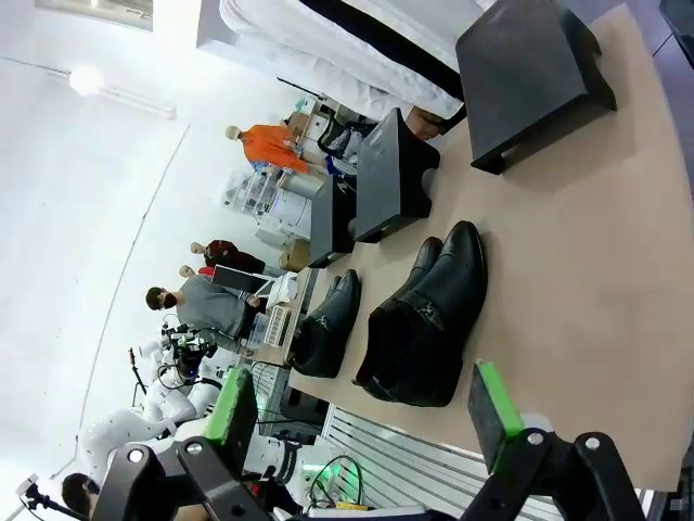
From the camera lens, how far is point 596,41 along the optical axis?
40.2 cm

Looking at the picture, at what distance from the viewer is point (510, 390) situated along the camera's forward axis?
0.406 metres

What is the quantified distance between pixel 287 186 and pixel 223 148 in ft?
5.306

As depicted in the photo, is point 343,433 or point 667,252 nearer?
point 667,252

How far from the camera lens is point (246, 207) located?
16.941 feet

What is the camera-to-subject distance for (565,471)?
0.273 feet

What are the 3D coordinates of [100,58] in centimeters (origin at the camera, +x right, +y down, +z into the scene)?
(-353.4, -300.5, 421.6)

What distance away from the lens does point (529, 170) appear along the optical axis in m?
0.499

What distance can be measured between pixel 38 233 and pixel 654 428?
5.764 metres

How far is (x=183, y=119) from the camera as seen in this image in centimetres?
540.0

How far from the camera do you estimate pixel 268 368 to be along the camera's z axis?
2402mm

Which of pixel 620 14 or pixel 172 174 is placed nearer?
pixel 620 14

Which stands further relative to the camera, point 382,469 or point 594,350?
point 382,469

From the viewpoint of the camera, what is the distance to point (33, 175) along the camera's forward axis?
4.051 metres

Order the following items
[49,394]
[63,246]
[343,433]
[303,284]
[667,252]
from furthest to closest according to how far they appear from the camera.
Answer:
[63,246], [49,394], [303,284], [343,433], [667,252]

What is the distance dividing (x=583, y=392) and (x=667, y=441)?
107 mm

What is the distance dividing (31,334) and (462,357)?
5.299 metres

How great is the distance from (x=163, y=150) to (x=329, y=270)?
5.012 metres

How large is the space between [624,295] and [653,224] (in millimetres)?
75

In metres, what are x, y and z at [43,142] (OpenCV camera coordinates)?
(-4.353, -1.805, 4.193)

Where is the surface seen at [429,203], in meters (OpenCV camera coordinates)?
(0.162, -0.129, 0.757)

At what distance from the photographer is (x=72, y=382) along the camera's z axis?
390.3 centimetres

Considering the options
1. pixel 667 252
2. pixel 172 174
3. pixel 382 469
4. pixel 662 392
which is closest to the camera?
pixel 662 392
